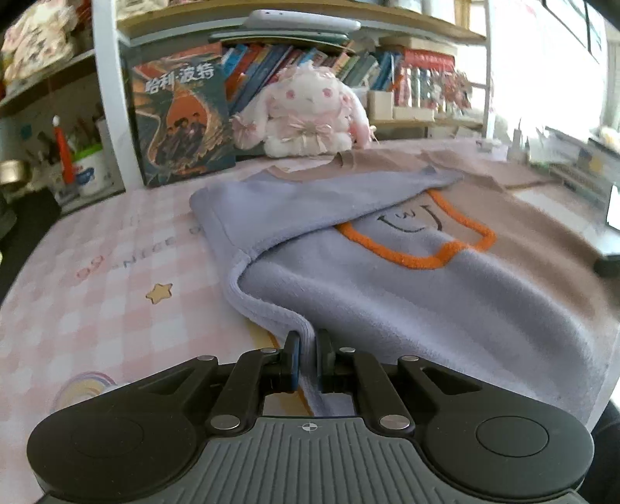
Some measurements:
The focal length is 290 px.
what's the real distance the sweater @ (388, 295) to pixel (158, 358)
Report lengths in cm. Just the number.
15.7

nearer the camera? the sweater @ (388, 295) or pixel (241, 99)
sweater @ (388, 295)

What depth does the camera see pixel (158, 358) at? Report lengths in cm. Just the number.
16.7

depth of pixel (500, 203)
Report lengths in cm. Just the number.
29.6

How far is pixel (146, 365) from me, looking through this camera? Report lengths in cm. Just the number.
16.2

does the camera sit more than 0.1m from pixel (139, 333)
Yes

